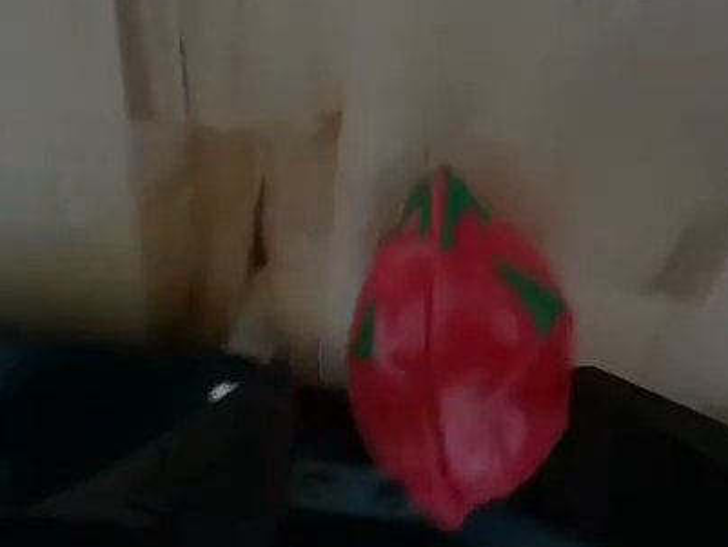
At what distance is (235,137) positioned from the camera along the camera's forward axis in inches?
5.26

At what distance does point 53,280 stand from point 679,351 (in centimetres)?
16.9

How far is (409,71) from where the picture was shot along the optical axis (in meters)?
0.124

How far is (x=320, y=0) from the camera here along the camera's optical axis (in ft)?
0.388

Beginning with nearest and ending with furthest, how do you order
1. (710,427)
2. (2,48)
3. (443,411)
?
1. (710,427)
2. (443,411)
3. (2,48)

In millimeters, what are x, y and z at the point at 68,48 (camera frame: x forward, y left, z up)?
(126, 62, 47)

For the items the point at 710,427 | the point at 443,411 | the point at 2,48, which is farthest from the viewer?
the point at 2,48

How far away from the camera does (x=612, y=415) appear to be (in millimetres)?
88

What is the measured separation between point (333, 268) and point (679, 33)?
91 millimetres

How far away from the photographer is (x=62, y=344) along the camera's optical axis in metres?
0.141

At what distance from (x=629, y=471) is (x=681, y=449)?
1.5cm

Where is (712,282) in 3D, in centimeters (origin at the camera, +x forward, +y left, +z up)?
(14.4, -8.8, -0.2)

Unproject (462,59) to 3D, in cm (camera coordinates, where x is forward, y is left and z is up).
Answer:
(12.2, -2.0, 4.4)

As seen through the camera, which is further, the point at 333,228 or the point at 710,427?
the point at 333,228

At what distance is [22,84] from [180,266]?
5.2 centimetres

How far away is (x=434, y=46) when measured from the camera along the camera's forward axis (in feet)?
0.397

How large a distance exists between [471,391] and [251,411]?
4.2cm

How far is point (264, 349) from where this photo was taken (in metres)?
0.164

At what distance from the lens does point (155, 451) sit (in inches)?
2.82

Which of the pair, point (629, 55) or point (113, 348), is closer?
point (629, 55)

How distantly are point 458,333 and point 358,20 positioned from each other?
65mm

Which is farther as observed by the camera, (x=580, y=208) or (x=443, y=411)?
(x=580, y=208)

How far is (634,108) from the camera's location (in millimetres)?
124
